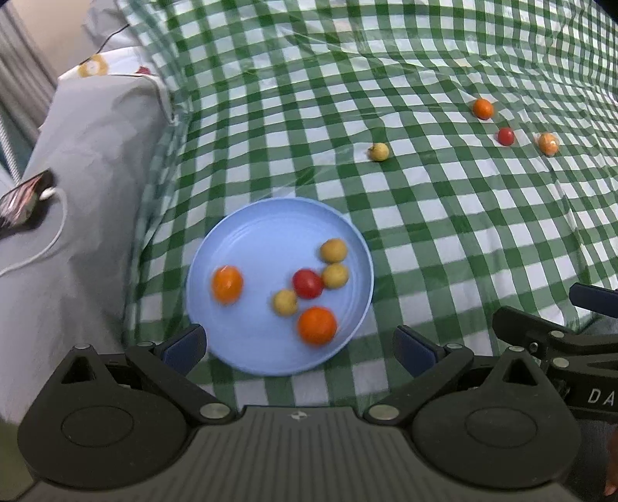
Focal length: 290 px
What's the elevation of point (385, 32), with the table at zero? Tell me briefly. It's 0.065 meters up.
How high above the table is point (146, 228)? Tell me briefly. Its height is 0.020 meters.
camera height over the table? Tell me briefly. It's 0.286 meters up.
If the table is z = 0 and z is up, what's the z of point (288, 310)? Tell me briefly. It's 0.018 meters up.
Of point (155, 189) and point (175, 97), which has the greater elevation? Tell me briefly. Point (175, 97) is higher.
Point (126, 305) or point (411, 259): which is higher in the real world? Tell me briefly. Point (126, 305) is higher.
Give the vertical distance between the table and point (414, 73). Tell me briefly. It's 0.017 meters up.
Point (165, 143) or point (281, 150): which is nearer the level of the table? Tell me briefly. It's point (281, 150).
